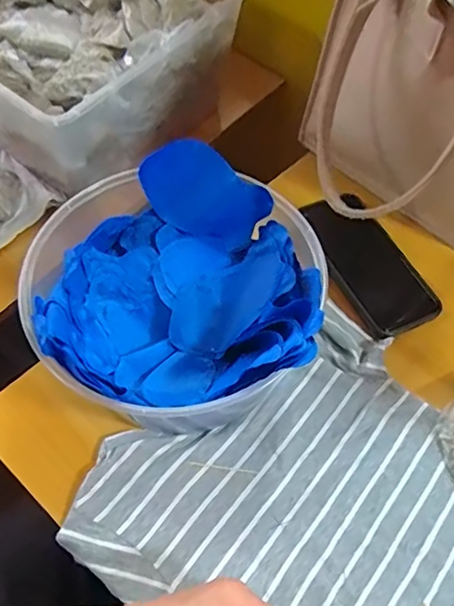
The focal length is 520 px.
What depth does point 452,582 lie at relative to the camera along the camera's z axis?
0.37m

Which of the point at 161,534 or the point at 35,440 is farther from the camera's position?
the point at 35,440

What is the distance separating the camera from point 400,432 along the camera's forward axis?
441 mm

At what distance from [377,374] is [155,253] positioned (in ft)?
0.73

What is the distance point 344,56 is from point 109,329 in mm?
297

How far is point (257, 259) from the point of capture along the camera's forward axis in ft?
1.49

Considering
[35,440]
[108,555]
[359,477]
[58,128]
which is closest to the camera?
[108,555]

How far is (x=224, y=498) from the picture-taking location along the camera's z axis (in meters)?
0.41

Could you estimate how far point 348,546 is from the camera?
1.266 ft

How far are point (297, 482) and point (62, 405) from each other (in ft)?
0.72

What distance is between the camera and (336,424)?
1.454 feet

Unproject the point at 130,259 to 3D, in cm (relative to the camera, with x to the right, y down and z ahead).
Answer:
(-8.5, -3.4, 47.7)

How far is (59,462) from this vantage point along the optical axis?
0.46 metres

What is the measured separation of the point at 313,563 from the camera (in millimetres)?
376

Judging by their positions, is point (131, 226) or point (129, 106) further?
point (129, 106)

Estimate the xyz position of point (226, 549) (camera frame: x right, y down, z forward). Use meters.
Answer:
(-0.001, 0.193, 0.381)

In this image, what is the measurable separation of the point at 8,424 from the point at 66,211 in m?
0.19

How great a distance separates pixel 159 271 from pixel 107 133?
0.630 ft

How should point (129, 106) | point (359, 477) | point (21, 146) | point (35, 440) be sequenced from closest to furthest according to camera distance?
1. point (359, 477)
2. point (35, 440)
3. point (129, 106)
4. point (21, 146)

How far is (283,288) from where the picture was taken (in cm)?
41.8

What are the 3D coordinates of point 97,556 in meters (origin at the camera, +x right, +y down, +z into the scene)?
(-0.100, 0.196, 0.376)

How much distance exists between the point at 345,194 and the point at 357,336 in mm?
158

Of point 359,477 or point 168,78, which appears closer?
point 359,477
